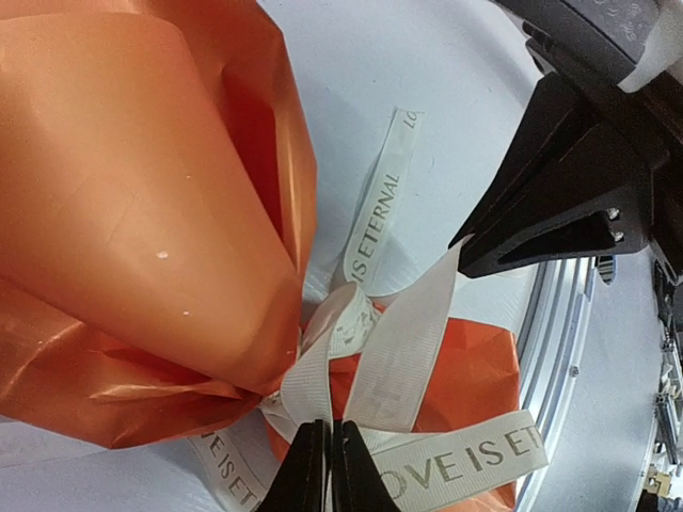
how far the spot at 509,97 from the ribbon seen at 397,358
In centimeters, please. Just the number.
35.6
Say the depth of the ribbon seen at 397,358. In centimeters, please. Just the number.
11.1
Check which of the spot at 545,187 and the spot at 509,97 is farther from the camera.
spot at 509,97
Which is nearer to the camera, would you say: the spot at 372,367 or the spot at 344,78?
spot at 372,367
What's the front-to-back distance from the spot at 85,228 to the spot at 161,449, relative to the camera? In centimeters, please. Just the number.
7.7
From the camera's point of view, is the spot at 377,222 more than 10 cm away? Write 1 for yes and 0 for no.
1
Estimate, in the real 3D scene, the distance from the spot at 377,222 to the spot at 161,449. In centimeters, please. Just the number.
17.2
